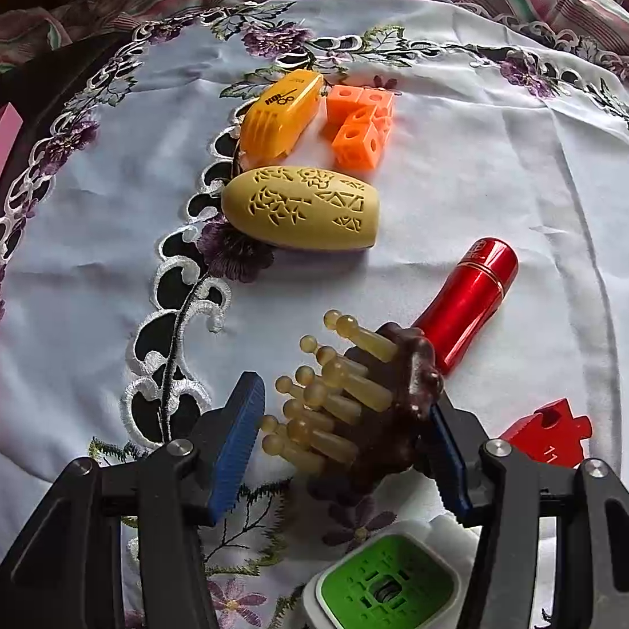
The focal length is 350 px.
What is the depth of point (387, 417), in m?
0.087
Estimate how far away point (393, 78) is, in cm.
23.0
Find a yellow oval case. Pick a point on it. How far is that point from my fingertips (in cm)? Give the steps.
Where the fingertips would meet: at (340, 382), depth ≈ 12.9 cm
Yellow oval case: at (286, 206), depth ≈ 15.0 cm
Ahead = object depth − fingertip depth = 15.0 − 12.9 = 2.1 cm
Right of the fingertips ≈ -2.3 cm
Down from the fingertips ≈ -7.1 cm
Straight-line distance = √(ahead² + right² + down²) = √(2.1² + (-2.3)² + (-7.1)²) = 7.8 cm
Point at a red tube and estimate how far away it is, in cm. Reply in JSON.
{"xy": [470, 294], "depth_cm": 13.8}
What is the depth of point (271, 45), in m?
0.254
